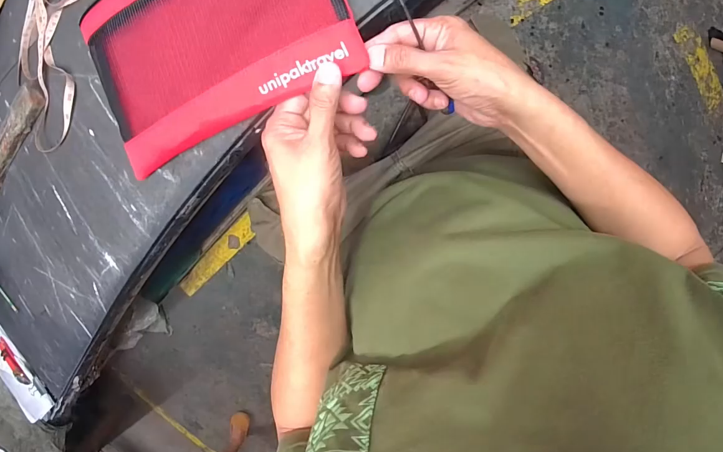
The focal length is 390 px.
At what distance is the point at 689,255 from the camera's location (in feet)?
0.813

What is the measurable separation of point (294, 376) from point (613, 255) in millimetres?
298

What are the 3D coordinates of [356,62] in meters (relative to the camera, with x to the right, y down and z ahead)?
(-0.005, -0.122, 0.269)

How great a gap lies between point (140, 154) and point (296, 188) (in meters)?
0.175

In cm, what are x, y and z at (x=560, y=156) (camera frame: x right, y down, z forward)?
(16.4, -5.8, 28.4)

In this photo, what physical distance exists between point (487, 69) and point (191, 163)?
0.276 metres

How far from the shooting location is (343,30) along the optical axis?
26.1 centimetres

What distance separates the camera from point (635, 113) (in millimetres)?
1021

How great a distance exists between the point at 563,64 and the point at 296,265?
1114 mm

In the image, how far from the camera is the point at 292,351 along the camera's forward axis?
0.340 metres

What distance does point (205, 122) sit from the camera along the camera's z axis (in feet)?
0.974

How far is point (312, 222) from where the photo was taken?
0.292 meters

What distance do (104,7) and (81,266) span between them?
333mm

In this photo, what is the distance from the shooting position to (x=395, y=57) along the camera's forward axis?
262mm

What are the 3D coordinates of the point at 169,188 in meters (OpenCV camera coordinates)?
(-0.197, -0.037, 0.355)

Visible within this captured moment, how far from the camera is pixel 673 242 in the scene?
0.845 ft

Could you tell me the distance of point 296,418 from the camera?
35.6 cm

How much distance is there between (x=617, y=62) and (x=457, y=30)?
1100mm
